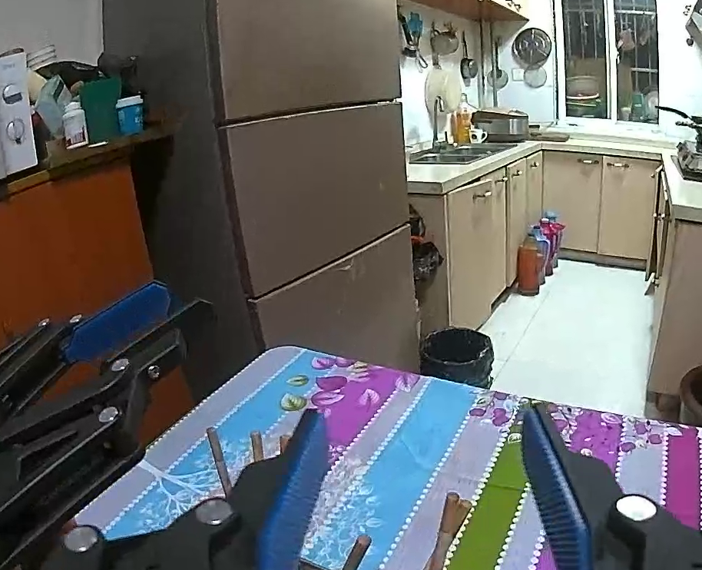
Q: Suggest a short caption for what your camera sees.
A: Gripper over a colourful table near a kitchen
Q: what depth is point x=319, y=292 at
In meters, please.
A: approximately 1.07m
Q: How far off is point x=361, y=522 from whoever took this picture, in meters?
A: approximately 0.44m
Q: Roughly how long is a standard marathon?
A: About 42 kilometres
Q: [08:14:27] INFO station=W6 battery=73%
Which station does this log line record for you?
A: The log line records station W6.
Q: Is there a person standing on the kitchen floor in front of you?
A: No, nobody is there.
Q: Camera-to-tablecloth seen at x=424, y=437 range, in meters?
A: approximately 0.55m
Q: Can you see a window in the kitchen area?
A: Yes, there is a window above the counter at the back of the kitchen.
